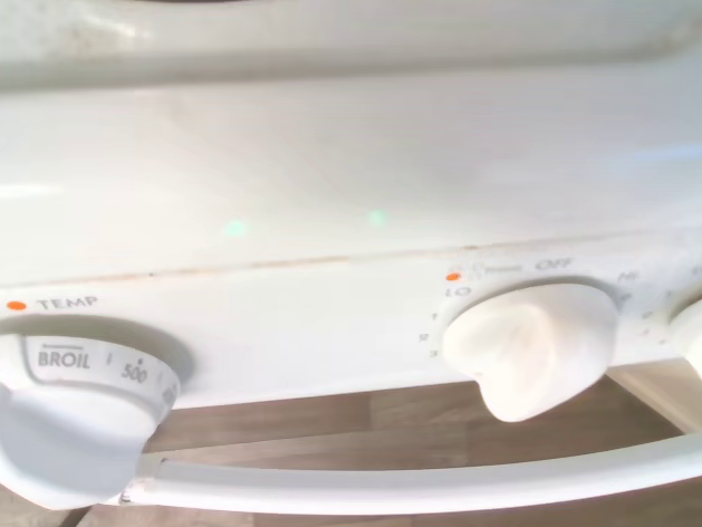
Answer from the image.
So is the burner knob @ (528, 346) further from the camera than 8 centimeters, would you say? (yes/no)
Yes
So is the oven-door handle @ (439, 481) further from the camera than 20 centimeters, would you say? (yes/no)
Yes
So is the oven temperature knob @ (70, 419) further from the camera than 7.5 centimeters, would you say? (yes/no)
Yes
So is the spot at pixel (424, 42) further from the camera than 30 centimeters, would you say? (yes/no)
No
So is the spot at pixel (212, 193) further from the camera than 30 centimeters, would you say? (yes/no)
No
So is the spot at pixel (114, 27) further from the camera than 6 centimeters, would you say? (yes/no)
Yes
